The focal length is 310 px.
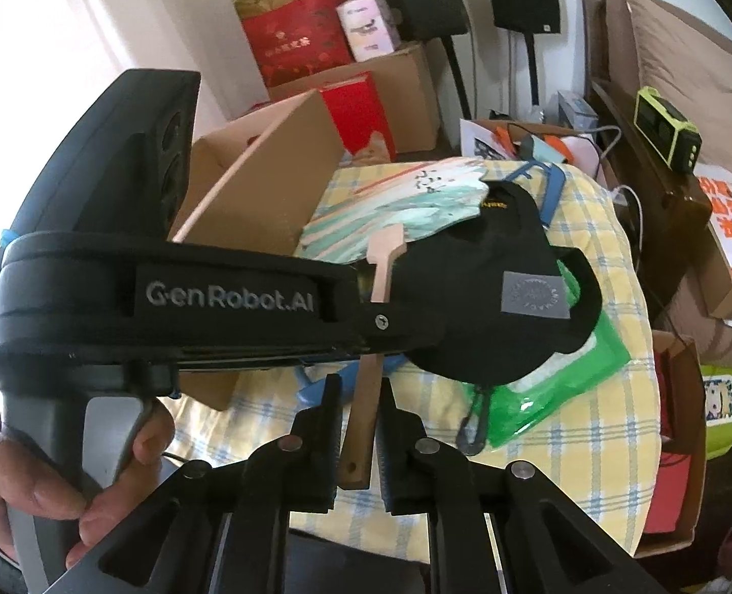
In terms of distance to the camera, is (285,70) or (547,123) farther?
(547,123)

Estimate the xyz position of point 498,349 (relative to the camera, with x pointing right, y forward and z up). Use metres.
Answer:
(0.071, 0.155, -0.028)

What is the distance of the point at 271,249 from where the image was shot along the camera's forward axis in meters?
0.288

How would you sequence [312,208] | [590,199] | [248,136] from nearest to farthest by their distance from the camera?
[590,199] < [312,208] < [248,136]

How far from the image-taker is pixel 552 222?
0.254m

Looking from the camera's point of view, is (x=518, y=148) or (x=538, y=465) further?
(x=518, y=148)

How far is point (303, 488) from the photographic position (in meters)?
0.067

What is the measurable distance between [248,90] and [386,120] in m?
0.359

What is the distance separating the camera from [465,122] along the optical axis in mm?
619

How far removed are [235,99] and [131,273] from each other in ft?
2.582

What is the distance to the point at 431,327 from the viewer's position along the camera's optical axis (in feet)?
0.394

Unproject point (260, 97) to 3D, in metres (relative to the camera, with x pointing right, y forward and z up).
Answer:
(-0.263, 0.643, 0.509)

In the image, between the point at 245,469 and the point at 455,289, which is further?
the point at 455,289

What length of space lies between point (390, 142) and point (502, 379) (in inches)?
26.38

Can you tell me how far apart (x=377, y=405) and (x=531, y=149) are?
675 mm

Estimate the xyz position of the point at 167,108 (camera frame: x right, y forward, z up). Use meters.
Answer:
(-0.061, 0.069, 0.059)

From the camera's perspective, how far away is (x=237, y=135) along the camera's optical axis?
0.424 meters

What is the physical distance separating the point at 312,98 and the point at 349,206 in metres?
0.169

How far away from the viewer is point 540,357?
15.2cm

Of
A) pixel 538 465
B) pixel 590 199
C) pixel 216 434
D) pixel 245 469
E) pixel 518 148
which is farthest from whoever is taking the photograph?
pixel 518 148

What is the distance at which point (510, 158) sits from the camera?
0.612 m

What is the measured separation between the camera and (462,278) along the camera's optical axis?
0.595ft

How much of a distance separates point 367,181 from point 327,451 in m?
0.344
